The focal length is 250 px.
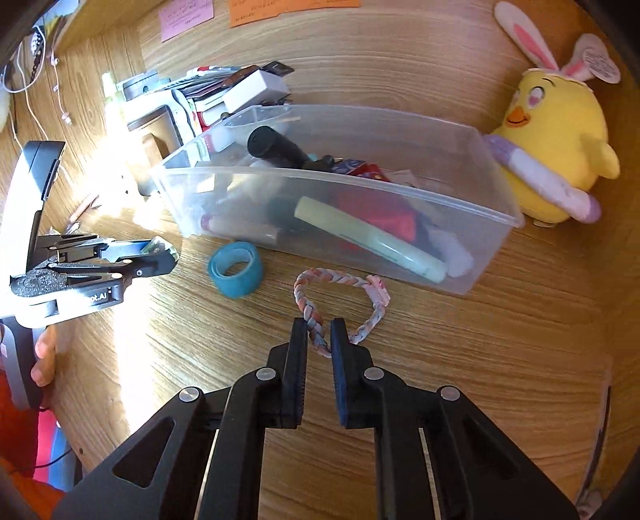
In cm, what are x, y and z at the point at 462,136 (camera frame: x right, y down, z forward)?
(14.7, -12.9, 19.0)

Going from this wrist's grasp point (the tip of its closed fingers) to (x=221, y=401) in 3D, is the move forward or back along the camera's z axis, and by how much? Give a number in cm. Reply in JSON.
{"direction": "back", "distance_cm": 6.1}

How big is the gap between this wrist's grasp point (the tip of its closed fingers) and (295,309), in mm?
33

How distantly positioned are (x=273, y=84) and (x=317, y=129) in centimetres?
11.4

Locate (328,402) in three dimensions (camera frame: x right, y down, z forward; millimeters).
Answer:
(7, 73, 117)

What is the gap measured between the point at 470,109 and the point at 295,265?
1.014 feet

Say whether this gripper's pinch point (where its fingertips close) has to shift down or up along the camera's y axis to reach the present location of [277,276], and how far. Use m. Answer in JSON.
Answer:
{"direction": "up", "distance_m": 0.029}

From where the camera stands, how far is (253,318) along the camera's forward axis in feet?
0.51

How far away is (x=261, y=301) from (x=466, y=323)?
0.455 ft

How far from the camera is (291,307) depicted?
0.16m

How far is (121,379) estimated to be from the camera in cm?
12.6

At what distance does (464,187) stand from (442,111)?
0.446 feet

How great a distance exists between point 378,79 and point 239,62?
0.751 ft

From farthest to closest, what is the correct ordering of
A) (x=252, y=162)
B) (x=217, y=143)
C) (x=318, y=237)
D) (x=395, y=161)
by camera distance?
(x=252, y=162)
(x=395, y=161)
(x=217, y=143)
(x=318, y=237)

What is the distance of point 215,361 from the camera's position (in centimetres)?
13.7

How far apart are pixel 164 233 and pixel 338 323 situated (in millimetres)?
218

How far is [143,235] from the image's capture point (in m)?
0.23

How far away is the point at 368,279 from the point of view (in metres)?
0.16

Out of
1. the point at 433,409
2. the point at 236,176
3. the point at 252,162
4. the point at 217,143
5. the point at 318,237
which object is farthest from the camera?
the point at 252,162

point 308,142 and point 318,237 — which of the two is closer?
point 318,237

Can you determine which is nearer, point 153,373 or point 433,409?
point 433,409

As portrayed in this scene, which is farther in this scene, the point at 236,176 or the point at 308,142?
the point at 308,142

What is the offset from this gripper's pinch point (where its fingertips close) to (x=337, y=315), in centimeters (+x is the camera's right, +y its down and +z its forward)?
(1.3, -0.6, 2.3)

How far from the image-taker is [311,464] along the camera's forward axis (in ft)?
0.31

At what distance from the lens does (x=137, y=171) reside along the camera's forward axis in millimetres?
251

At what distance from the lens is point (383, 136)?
22.7cm

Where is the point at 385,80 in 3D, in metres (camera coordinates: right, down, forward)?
(0.094, -0.250, 0.255)
